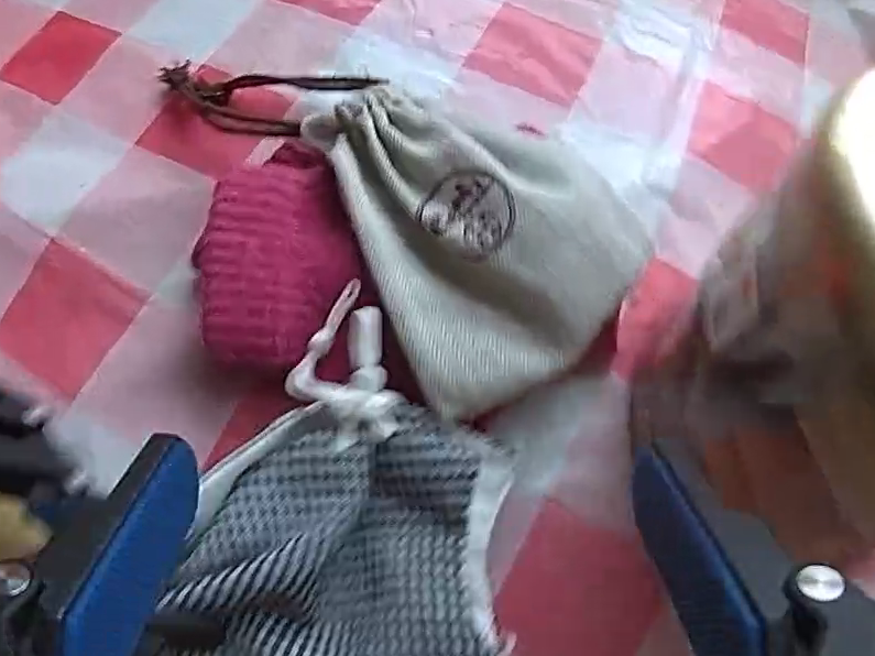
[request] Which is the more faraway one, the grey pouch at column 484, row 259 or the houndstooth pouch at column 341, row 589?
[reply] grey pouch
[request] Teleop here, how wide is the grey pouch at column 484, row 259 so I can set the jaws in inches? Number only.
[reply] 3.6
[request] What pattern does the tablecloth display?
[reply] Red and white checks
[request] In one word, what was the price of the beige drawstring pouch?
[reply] Unknown
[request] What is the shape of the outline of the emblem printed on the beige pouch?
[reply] Round, like a circle
